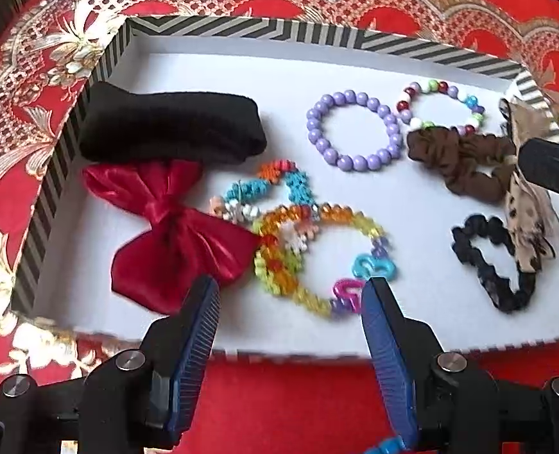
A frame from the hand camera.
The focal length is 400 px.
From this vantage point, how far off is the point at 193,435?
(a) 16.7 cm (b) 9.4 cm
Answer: (a)
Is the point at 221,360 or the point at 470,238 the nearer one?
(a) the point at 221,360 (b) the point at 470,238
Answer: (a)
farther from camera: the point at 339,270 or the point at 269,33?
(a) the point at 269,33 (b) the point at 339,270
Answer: (a)
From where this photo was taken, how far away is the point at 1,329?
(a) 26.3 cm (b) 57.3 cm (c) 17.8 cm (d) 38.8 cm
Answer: (c)
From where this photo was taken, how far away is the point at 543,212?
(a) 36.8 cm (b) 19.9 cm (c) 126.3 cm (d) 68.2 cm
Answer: (b)
